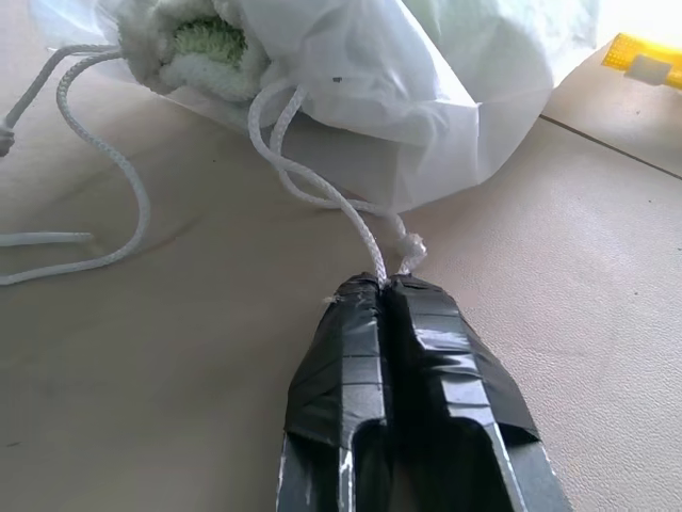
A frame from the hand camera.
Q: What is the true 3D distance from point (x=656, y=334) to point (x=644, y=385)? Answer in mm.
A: 16 mm.
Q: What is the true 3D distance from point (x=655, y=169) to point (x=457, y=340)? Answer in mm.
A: 131 mm.
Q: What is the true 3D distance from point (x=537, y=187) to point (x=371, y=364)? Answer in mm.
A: 107 mm.
